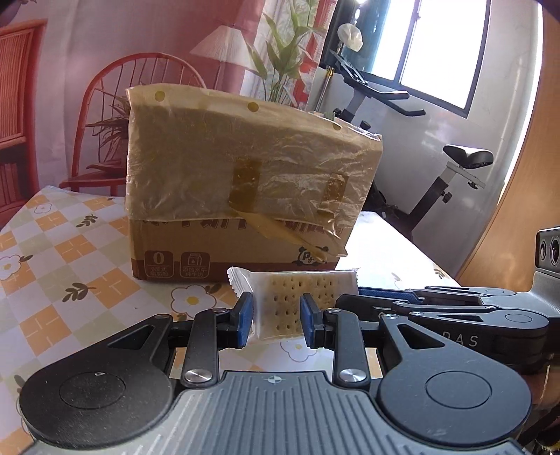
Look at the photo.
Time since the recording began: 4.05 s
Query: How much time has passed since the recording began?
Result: 4.05 s
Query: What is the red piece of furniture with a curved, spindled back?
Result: A chair
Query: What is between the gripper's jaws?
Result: A pale, off-white container-like object with holes in its side.
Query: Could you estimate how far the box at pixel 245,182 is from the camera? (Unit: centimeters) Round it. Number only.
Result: 27
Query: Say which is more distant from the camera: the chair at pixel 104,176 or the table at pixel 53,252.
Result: chair
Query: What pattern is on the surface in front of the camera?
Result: It has a checked pattern with flowers and leaves.
